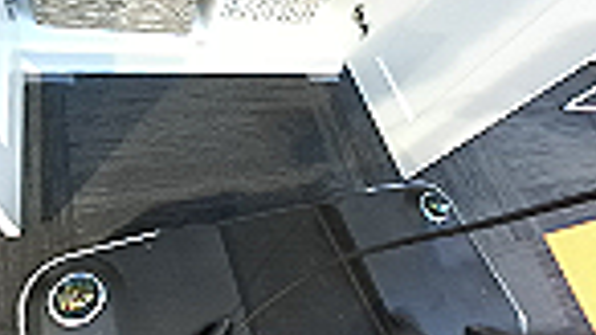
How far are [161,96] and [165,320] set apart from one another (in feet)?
1.93

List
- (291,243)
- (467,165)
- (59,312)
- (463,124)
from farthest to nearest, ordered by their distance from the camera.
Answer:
(467,165), (463,124), (291,243), (59,312)

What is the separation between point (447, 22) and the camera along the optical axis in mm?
809

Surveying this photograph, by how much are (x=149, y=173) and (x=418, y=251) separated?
1.784 ft

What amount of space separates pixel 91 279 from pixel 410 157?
2.523 ft

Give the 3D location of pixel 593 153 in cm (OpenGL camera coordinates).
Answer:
(114.8, 5.4, -148.7)

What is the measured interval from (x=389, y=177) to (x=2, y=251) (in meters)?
0.88

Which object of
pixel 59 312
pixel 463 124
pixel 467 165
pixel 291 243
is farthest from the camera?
pixel 467 165

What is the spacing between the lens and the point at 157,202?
73.4 cm

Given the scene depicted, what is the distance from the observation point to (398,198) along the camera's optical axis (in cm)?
64.1

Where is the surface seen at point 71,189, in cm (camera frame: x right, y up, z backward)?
(-43.3, -4.3, -67.3)

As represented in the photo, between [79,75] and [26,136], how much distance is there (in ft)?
0.61

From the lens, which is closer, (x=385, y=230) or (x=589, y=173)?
(x=385, y=230)

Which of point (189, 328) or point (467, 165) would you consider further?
point (467, 165)

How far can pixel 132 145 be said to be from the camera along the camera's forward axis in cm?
76.7

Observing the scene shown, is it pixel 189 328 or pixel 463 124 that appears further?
pixel 463 124

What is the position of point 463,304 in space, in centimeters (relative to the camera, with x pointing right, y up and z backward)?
(25.0, -20.8, -56.4)

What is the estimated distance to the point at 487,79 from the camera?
0.76 metres

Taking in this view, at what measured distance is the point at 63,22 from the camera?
717 millimetres

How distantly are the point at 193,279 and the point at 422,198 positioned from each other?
1.342ft

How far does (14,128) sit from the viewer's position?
56.7 cm

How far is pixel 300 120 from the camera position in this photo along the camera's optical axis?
3.239 ft

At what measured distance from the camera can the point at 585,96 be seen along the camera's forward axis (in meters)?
1.51
